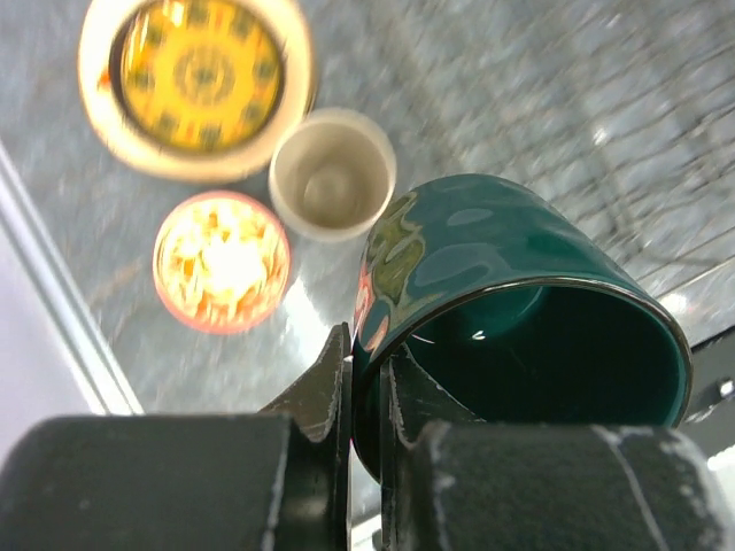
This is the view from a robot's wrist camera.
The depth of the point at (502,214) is 12.9 centimetres.
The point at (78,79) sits 42.0 centimetres from the camera.
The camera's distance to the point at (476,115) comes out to 45.3 centimetres.
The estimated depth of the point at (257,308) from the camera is 40.1 centimetres.
